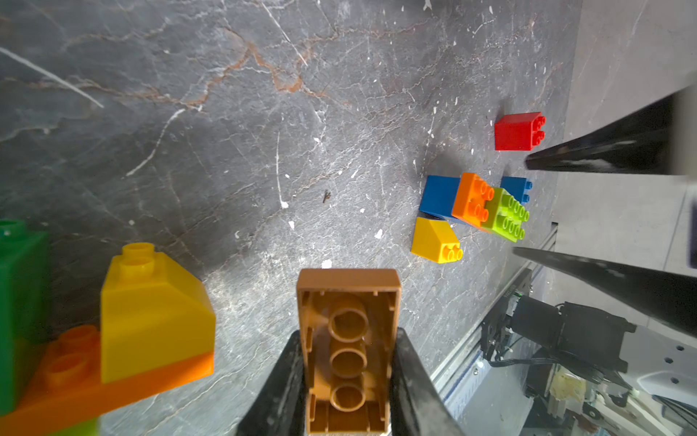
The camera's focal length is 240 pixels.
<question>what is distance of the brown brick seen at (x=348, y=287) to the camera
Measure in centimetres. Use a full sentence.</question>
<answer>The brown brick seen at (x=348, y=287) is at a depth of 7.2 centimetres.</answer>
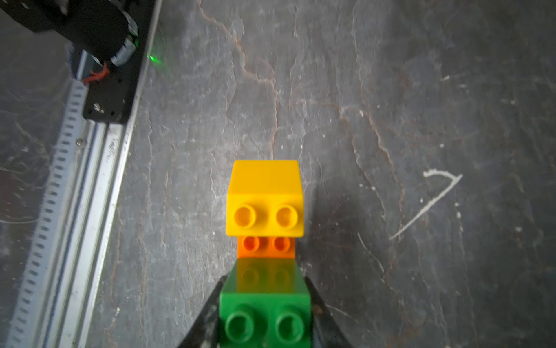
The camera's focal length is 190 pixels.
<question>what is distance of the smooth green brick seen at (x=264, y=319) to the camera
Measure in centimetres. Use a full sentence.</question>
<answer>The smooth green brick seen at (x=264, y=319) is at a depth of 6.8 centimetres.</answer>
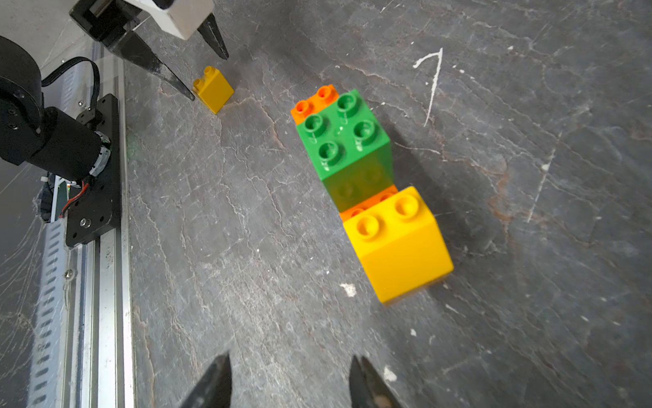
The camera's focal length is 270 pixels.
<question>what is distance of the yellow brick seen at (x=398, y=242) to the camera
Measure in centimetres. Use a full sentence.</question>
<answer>The yellow brick seen at (x=398, y=242) is at a depth of 11.1 centimetres.</answer>
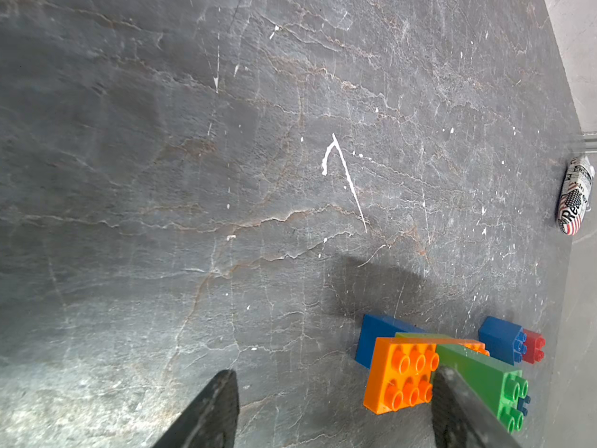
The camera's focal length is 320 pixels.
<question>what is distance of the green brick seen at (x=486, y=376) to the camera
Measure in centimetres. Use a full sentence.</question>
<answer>The green brick seen at (x=486, y=376) is at a depth of 16.1 centimetres.</answer>
